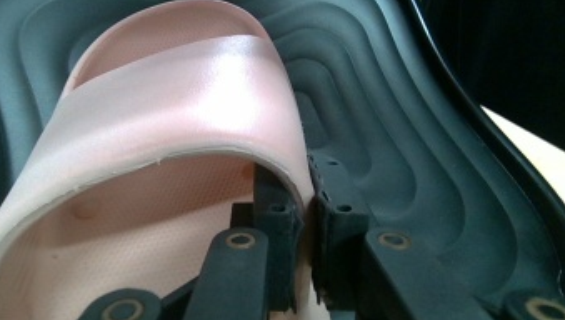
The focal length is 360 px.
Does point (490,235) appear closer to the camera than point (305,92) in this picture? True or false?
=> true
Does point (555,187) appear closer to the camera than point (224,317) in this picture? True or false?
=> false
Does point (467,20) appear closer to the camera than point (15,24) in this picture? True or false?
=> false
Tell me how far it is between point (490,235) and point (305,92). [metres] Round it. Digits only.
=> 0.13
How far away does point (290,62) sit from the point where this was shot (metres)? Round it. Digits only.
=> 0.24
